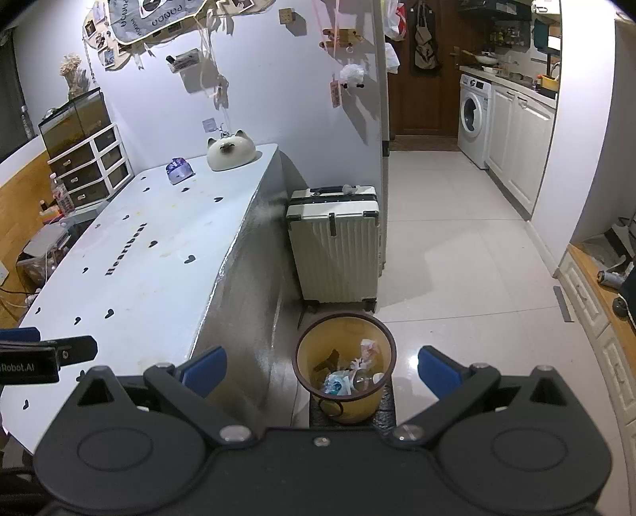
Q1. Is the width of the suitcase at (334,228) above 80 cm? Write 1 for yes and 0 for no.
A1. 0

Q2. what's the real distance the bin at (341,332) to the suitcase at (334,228)
(in centimeters) Digits only.
A2. 42.7

